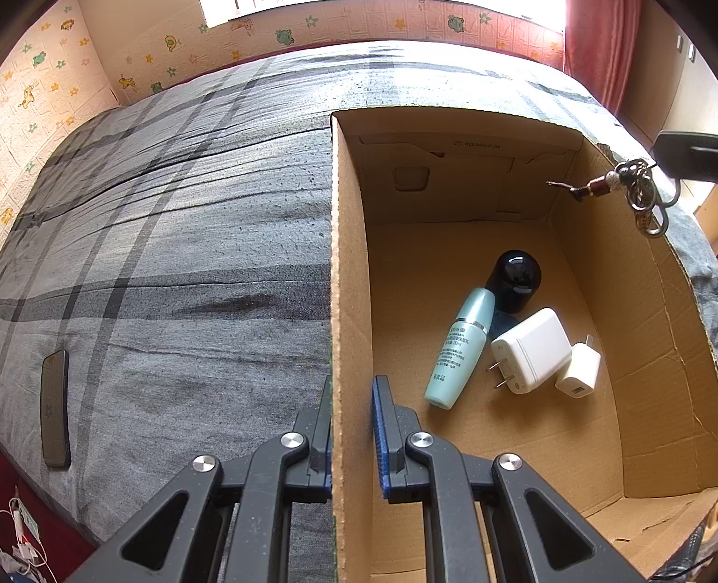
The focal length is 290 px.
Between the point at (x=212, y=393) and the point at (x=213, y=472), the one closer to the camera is the point at (x=213, y=472).
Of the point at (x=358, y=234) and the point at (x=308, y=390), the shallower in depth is the point at (x=358, y=234).
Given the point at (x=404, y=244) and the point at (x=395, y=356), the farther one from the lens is the point at (x=404, y=244).
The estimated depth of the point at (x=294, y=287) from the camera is 23.3 centimetres.
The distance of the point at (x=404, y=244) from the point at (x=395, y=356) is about 10.0 centimetres.
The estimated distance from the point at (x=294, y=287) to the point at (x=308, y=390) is 8.6 centimetres.
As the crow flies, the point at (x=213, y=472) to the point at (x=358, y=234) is 12.2 centimetres.
